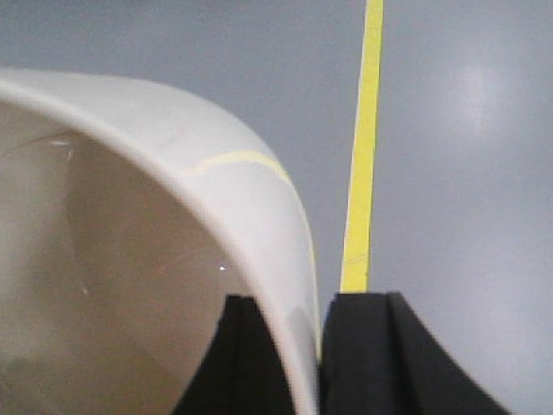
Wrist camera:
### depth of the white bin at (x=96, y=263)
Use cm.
Somewhere near 18.4 centimetres.

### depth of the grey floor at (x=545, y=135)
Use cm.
Somewhere near 156.2 centimetres.

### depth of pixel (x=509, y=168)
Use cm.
Somewhere near 149.6 centimetres.

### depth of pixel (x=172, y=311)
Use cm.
Somewhere near 18.2 centimetres.

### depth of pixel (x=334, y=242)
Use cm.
Somewhere near 138.1 centimetres.

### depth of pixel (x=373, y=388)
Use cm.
Somewhere near 9.5 centimetres.

